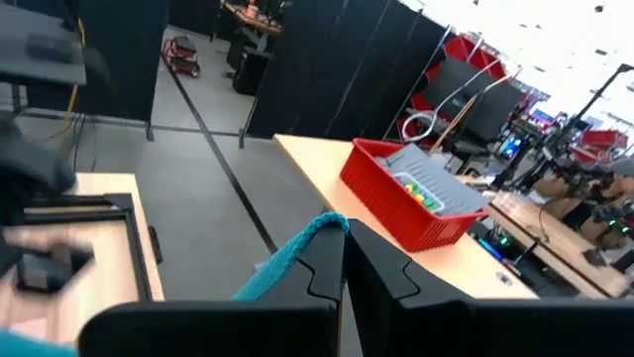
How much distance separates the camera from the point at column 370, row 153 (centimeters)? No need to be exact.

About 166 centimeters

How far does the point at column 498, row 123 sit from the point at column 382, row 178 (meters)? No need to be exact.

About 1.68 meters

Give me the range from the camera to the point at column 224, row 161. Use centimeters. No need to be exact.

About 298 centimeters

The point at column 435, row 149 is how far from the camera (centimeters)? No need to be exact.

About 261 centimeters

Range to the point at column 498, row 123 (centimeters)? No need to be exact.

About 253 centimeters

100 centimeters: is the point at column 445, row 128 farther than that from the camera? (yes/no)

Yes

